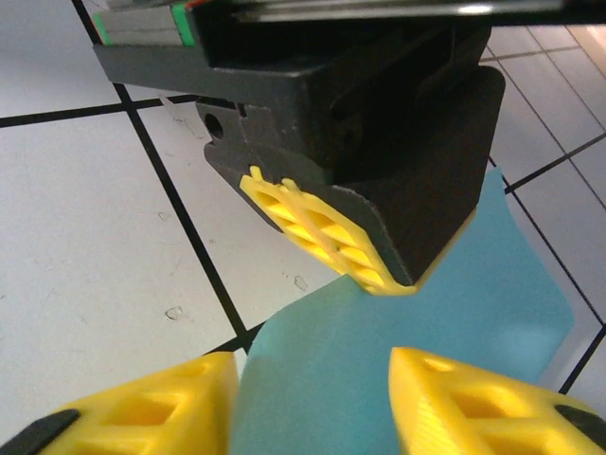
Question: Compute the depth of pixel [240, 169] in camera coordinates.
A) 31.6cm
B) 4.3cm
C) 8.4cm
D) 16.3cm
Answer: C

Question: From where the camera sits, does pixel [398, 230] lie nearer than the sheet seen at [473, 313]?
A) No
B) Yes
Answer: B

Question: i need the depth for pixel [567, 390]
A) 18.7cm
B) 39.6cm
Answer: A

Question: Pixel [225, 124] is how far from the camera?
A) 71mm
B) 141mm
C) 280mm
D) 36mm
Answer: A

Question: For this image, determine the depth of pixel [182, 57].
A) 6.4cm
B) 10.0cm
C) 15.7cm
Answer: A

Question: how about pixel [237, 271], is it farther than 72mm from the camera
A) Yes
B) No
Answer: A

